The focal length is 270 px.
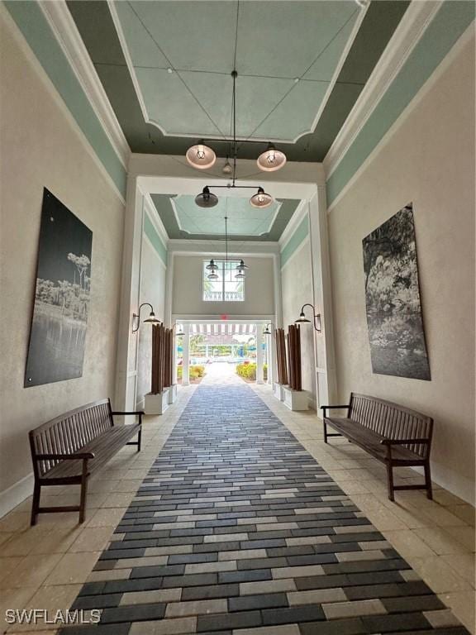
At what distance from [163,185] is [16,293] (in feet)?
13.6

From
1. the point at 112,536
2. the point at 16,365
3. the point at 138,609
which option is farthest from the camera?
the point at 16,365

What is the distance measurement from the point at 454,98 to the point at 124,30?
384cm

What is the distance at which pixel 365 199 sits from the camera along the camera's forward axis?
419 centimetres

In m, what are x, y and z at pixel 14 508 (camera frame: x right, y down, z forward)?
(-2.06, 1.75, 2.45)

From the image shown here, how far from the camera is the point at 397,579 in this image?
1661 millimetres

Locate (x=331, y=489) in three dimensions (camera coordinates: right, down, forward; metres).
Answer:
(0.97, 1.78, 2.75)

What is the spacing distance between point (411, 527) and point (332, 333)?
353 cm

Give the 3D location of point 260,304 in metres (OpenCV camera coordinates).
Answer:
(0.84, -0.47, 9.79)

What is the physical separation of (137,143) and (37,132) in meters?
2.81

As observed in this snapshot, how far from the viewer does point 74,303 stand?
3.39 meters

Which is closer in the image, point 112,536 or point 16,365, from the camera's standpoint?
point 112,536

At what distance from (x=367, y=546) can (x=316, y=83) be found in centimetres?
557

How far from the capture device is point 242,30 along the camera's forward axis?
3.27 meters

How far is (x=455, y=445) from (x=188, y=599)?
8.63 feet

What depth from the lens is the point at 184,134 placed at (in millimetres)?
4898

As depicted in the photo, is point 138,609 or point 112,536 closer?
point 138,609

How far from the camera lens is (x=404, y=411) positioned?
3.04 meters

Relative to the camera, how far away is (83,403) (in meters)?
3.70

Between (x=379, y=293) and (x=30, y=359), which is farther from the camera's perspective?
(x=379, y=293)

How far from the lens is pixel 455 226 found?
2.57m

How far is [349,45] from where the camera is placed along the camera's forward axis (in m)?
3.45

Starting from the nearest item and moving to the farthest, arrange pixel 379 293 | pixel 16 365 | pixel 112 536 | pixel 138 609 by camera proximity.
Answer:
pixel 138 609
pixel 112 536
pixel 16 365
pixel 379 293
